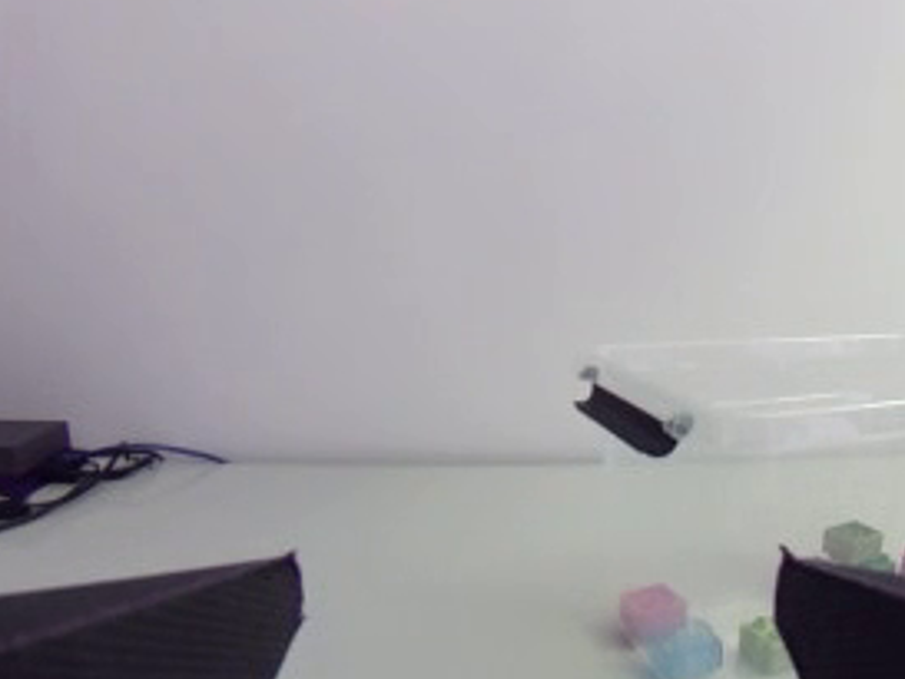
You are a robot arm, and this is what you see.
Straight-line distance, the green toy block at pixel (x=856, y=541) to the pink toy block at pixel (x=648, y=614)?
5.7in

